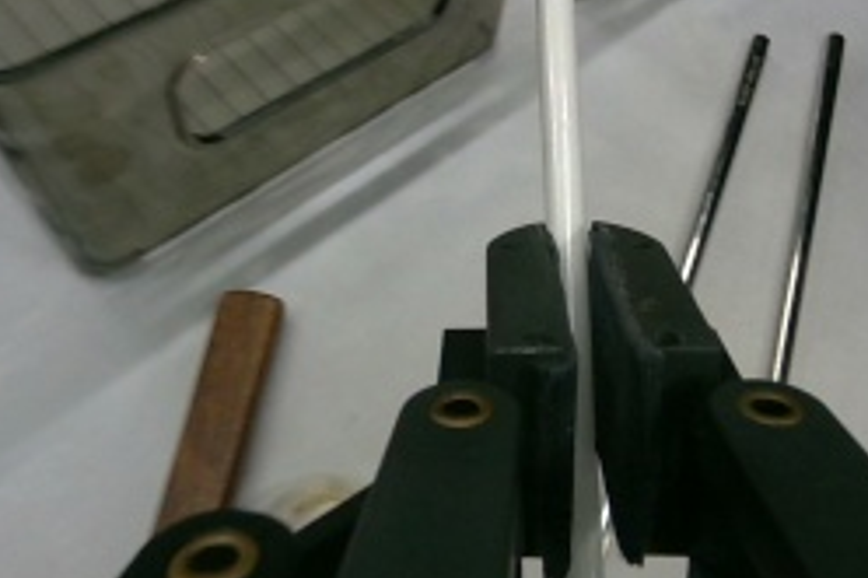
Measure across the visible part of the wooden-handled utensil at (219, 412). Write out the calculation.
True size ≈ 1.5 cm
Edges: (189, 404), (253, 422)
Size in pixels = √((253 - 189)² + (422 - 404)²) = 66 px
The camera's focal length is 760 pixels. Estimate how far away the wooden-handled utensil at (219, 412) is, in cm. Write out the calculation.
Distance = focal length · true size / size in pixels = 760 · 1.5 / 66 = 17.3 cm
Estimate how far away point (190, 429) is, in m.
0.170
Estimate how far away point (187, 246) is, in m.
0.204
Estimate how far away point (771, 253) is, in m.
0.235
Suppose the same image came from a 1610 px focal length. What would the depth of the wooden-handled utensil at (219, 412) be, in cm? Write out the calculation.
Distance = focal length · true size / size in pixels = 1610 · 1.5 / 66 = 36.6 cm
